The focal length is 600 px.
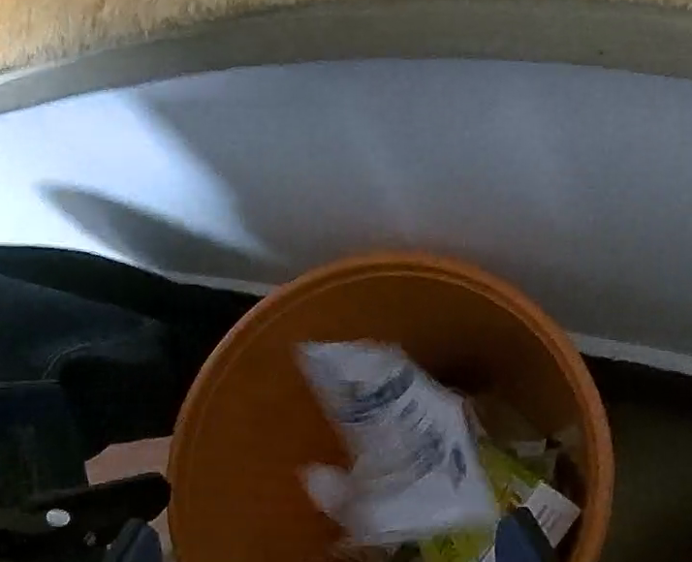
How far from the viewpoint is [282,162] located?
11.55 inches

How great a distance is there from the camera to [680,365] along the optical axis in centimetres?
39.5

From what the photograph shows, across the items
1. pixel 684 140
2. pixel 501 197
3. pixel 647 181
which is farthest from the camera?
pixel 501 197

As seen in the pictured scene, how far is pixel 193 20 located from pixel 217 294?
1.393 ft

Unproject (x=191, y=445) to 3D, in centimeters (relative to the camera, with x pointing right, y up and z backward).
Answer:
(-8.9, -9.3, -32.4)

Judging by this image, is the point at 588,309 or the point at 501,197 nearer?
the point at 501,197

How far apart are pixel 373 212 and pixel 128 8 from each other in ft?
0.64

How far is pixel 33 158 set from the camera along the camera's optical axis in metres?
0.37

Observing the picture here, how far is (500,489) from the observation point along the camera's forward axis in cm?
30.0

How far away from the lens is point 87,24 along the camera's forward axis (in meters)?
0.16

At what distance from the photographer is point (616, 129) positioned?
0.607 feet

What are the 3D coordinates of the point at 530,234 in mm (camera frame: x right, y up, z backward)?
(93, 25, -291)

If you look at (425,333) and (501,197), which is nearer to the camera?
(501,197)

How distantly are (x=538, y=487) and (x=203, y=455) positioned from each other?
0.625ft

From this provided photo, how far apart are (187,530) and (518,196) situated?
0.25 metres

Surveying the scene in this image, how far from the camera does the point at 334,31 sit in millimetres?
145

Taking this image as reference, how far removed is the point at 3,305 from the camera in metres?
0.33

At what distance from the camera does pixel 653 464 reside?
403mm

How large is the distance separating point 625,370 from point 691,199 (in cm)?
25.6

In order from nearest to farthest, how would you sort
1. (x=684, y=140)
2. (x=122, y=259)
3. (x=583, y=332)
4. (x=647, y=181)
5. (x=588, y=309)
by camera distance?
(x=684, y=140)
(x=647, y=181)
(x=588, y=309)
(x=583, y=332)
(x=122, y=259)

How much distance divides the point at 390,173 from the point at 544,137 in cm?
8.6

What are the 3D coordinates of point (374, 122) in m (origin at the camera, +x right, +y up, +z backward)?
(0.012, 0.064, -0.234)

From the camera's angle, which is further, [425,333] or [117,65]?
[425,333]
